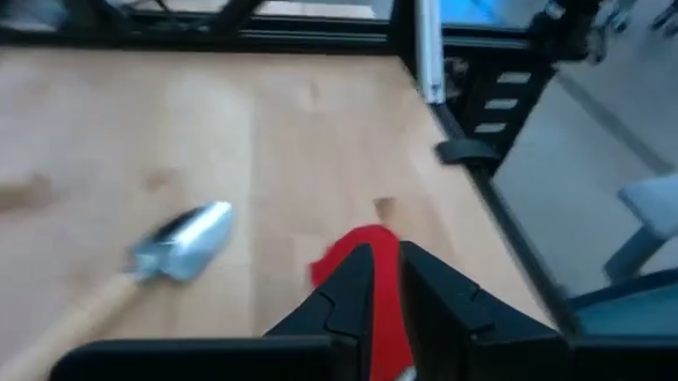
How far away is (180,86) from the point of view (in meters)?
0.39

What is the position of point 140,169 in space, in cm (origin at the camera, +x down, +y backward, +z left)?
(-1.7, -29.9, 15.8)

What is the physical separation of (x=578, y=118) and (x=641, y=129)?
37.4cm

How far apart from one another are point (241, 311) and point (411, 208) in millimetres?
149

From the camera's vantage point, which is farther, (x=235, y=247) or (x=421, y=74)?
(x=421, y=74)

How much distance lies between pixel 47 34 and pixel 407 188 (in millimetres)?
429

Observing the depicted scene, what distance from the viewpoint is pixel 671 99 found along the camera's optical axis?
2.40 m

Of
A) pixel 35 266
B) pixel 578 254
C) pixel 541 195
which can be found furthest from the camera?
pixel 541 195

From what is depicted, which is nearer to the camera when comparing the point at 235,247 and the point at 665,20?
the point at 235,247

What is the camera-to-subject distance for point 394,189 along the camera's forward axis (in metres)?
0.31

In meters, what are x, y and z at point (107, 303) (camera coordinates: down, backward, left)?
(0.063, -0.209, 0.128)

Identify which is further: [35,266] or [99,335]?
[35,266]

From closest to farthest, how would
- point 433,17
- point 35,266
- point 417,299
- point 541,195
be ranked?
point 417,299
point 35,266
point 433,17
point 541,195

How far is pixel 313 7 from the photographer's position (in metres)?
0.54

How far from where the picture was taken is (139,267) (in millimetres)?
228

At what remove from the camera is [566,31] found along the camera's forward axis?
1.637 ft

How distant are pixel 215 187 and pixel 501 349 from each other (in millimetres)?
272

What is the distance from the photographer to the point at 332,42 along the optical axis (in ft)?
1.50

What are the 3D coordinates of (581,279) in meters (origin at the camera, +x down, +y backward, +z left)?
(0.315, -1.284, -0.853)

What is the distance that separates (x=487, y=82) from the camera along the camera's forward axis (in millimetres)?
522

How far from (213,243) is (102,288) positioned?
0.218 feet

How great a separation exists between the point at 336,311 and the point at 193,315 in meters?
0.18

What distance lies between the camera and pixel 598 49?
534 millimetres
